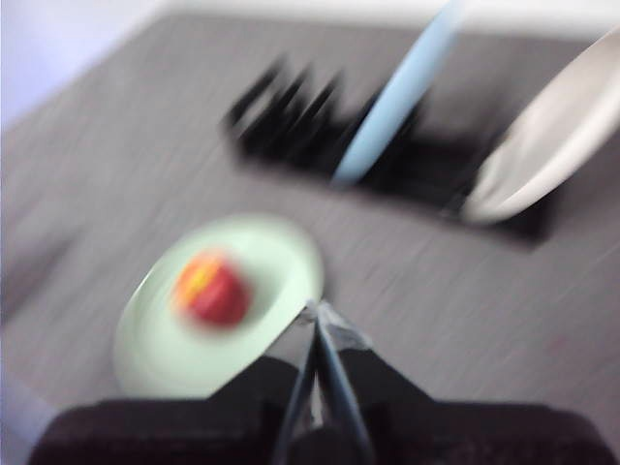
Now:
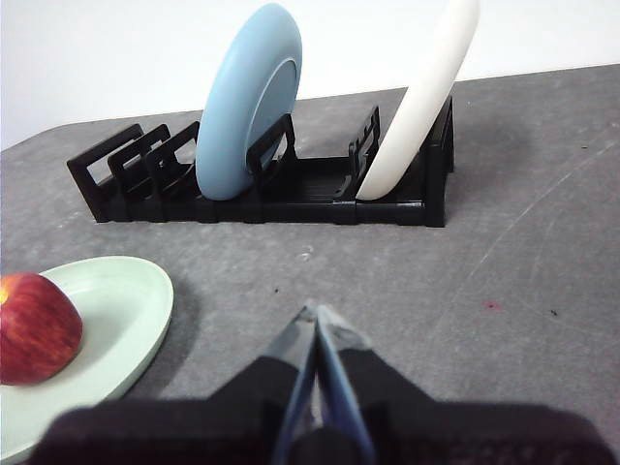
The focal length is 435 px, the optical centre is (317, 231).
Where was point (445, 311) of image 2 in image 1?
[519, 340]
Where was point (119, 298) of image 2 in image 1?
[269, 261]
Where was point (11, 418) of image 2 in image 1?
[208, 347]
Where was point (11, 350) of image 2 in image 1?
[216, 313]
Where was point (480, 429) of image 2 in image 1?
on the gripper
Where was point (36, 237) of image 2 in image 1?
[188, 173]
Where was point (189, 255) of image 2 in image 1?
[317, 227]
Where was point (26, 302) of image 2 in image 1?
[226, 283]
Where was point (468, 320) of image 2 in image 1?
[536, 353]
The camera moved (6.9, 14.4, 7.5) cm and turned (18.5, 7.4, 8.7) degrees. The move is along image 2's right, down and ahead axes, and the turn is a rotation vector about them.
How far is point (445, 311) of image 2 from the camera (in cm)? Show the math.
In image 1: (519, 340)
Lens distortion: small
Corrected for the turn = (519, 340) rotated by (-18.5, -7.4, -8.7) degrees = (501, 464)
Shift in y = 464 - 311 = 153 px
Pixels from centre = 464 - 231 = 233 px
Depth = (focal length * move down - pixels from centre * move ahead) / shift = (435 * 14.4 - 233 * 7.5) / 153 = (6264 - 1747.5) / 153 = 4516.5 / 153 = 29.5 cm
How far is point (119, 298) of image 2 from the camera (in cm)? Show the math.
In image 1: (269, 261)
Lens distortion: small
Corrected for the turn = (269, 261) rotated by (-18.5, -7.4, -8.7) degrees = (221, 426)
Shift in y = 426 - 298 = 128 px
Pixels from centre = 426 - 231 = 195 px
Depth = (focal length * move down - pixels from centre * move ahead) / shift = (435 * 14.4 - 195 * 7.5) / 128 = (6264 - 1462.5) / 128 = 4801.5 / 128 = 37.5 cm
